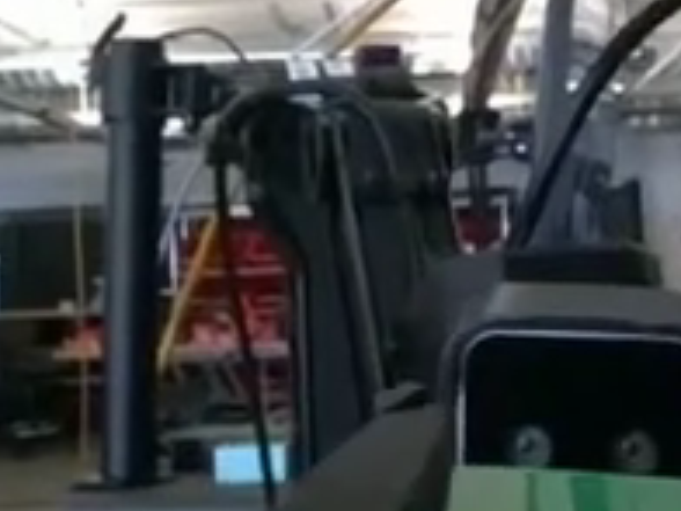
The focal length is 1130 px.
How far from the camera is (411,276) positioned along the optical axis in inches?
15.27

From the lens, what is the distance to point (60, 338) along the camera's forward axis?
6019 mm

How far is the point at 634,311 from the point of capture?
7.84 inches

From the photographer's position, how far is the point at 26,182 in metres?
5.954

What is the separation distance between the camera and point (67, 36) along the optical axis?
5.577 metres

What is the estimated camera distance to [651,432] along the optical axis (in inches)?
7.59

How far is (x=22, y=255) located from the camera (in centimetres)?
587.8

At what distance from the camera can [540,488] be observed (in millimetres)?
93

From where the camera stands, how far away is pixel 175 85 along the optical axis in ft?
3.410
